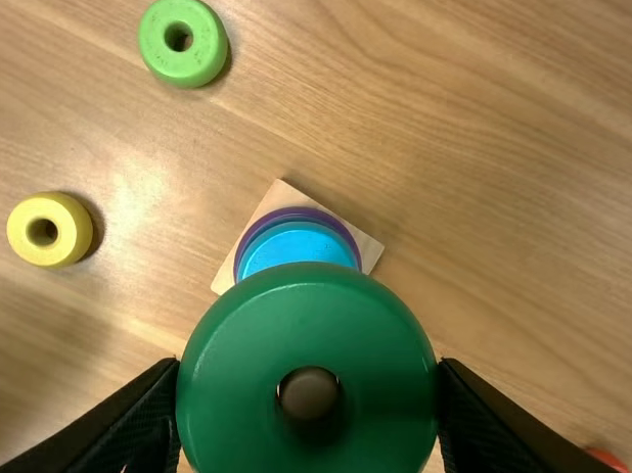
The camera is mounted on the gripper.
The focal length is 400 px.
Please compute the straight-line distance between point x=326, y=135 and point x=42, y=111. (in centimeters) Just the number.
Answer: 19
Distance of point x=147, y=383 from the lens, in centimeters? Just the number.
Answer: 8
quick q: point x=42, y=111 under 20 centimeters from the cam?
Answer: no
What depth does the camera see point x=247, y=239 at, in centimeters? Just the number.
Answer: 23
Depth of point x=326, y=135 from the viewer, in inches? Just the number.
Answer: 10
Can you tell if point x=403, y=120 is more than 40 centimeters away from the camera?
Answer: no
